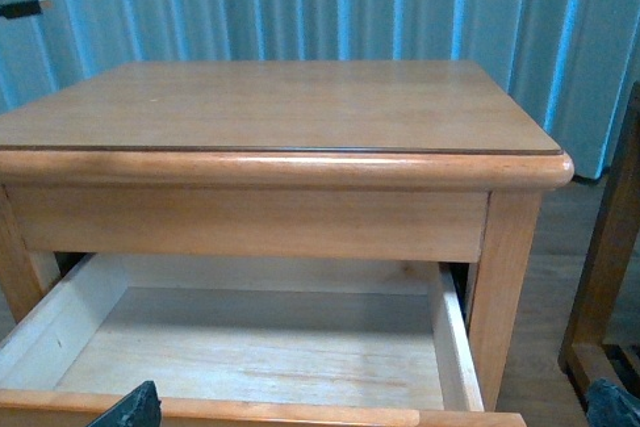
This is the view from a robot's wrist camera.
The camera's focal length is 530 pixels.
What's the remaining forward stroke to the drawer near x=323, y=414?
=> 128 mm
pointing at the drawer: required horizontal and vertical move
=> 8 mm left, 133 mm down
